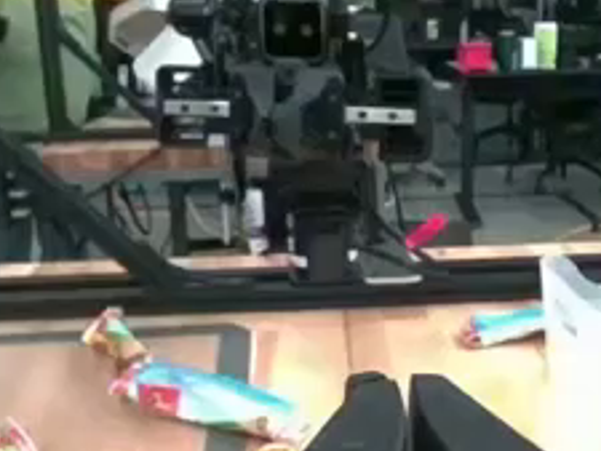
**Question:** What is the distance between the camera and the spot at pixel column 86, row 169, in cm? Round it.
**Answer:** 179 cm

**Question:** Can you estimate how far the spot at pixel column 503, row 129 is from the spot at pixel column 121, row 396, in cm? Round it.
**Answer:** 450 cm

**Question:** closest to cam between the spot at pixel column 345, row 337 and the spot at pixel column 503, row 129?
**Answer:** the spot at pixel column 345, row 337

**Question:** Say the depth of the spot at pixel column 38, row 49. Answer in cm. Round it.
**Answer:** 201 cm

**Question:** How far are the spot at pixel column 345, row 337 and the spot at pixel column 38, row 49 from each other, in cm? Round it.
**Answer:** 154 cm

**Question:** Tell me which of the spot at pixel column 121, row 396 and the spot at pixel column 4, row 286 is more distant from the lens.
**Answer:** the spot at pixel column 4, row 286

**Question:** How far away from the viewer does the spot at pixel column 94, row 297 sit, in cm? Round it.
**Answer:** 77 cm

